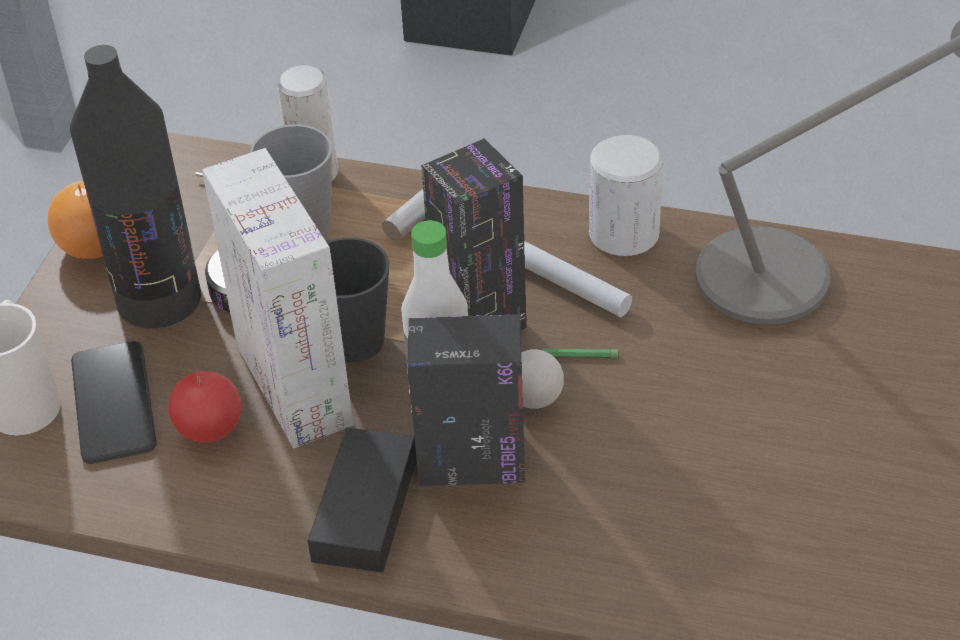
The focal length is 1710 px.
(1) Distance of the point at (x=673, y=271) from the lens?
A. 2.89 m
B. 1.77 m
C. 1.09 m
Solution: B. 1.77 m
(2) Is the can at pixel (x=625, y=195) at a shallower depth than the point at (x=340, y=546)?
A. No
B. Yes
Solution: A. No
(3) What is the depth value of the cup at pixel (x=363, y=308)?
A. 0.67 m
B. 2.56 m
C. 1.64 m
D. 1.05 m
Solution: C. 1.64 m
(4) Estimate the distance from the camera to the phone at pixel (x=112, y=402).
A. 0.56 m
B. 1.66 m
C. 0.32 m
D. 0.96 m
Solution: B. 1.66 m
(5) Camera distance of the ball at pixel (x=540, y=378)?
A. 1.61 m
B. 0.80 m
Solution: A. 1.61 m
(6) From the camera's viewpoint, is the point at (x=482, y=129) closer in than the point at (x=215, y=167)?
A. Yes
B. No
Solution: B. No
